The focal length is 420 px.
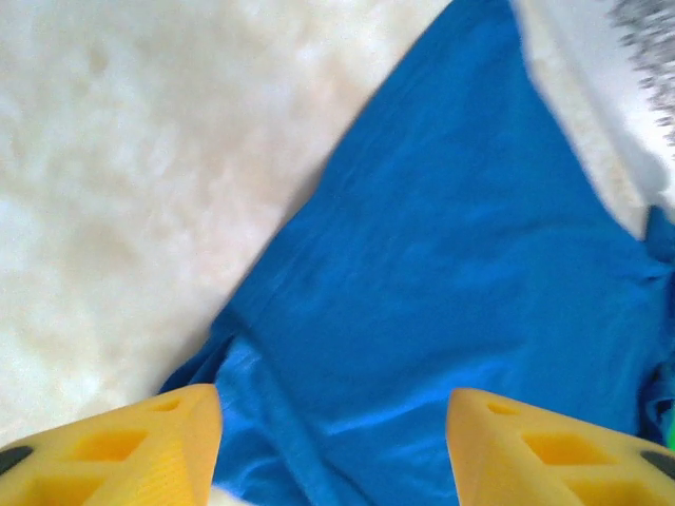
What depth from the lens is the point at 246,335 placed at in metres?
0.208

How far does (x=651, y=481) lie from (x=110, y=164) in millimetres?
209

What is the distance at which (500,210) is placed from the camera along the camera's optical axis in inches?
13.59

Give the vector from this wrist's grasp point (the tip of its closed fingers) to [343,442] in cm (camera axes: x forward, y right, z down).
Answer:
(14.9, 0.7, 7.5)

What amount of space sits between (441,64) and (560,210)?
19.2 centimetres

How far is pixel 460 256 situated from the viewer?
0.314 meters

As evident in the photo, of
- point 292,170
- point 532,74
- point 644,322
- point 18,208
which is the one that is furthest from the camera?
point 644,322

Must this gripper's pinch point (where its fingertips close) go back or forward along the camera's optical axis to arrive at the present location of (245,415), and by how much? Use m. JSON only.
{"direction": "forward", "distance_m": 0.111}

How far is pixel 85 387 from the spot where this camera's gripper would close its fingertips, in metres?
0.136

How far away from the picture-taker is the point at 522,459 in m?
0.062

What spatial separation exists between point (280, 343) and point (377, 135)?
0.495 ft

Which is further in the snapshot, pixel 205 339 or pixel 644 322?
pixel 644 322

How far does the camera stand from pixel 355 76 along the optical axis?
27.6 cm

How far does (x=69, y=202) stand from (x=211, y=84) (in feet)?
0.306

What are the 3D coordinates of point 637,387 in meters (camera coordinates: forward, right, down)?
(0.480, 0.360, 0.153)

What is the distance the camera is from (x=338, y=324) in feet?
0.822

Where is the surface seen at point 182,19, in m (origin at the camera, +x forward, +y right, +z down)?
(0.212, -0.076, -0.122)

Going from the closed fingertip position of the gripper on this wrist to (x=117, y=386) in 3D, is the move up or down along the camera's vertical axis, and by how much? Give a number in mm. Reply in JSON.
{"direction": "down", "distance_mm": 24}

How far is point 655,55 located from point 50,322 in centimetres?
59.7

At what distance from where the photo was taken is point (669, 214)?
23.13 inches

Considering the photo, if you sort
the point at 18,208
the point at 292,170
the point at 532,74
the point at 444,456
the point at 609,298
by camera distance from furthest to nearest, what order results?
the point at 609,298 > the point at 532,74 > the point at 444,456 > the point at 292,170 > the point at 18,208

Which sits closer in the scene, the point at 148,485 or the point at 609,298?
the point at 148,485

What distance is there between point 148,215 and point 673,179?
0.654 meters

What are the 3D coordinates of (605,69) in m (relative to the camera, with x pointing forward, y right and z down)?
(0.477, 0.321, -0.218)

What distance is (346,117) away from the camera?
0.268 metres

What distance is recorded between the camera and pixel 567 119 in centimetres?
44.0

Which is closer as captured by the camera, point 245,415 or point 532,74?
point 245,415
